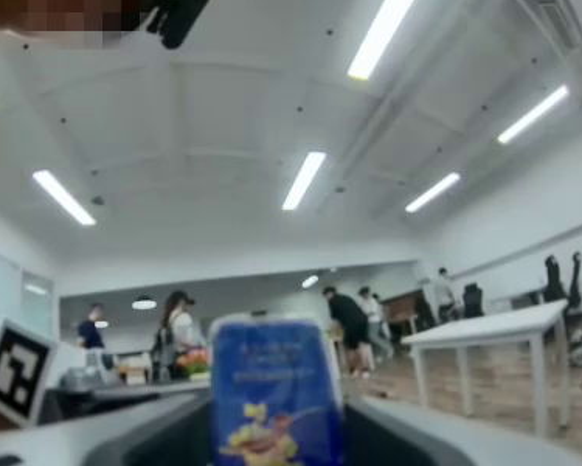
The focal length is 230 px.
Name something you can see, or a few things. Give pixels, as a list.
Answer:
- blue packet (277, 429)

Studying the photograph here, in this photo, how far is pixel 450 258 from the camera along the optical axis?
4.784 m

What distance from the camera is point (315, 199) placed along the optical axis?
4.798 m

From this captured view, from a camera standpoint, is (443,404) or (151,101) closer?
(443,404)

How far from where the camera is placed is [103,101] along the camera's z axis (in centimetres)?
218.2

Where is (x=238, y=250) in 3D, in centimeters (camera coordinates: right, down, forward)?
(-97.9, 31.6, 427.5)

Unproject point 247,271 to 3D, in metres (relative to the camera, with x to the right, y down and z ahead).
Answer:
(-0.790, 0.678, 4.150)

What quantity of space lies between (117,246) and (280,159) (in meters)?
3.287

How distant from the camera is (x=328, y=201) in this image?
4.797 metres

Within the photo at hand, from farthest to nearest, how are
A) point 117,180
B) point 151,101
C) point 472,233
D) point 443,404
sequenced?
point 472,233 > point 117,180 > point 151,101 > point 443,404

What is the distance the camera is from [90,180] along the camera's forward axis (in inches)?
118.24

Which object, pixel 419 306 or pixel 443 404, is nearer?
pixel 443 404

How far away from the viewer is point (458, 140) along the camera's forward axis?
3.443m

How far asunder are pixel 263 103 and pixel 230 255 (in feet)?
8.393

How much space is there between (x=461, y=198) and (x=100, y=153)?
6514 millimetres

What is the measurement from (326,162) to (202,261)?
276.1cm

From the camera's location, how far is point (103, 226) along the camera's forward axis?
3.753 meters

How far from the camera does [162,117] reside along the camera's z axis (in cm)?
265.1
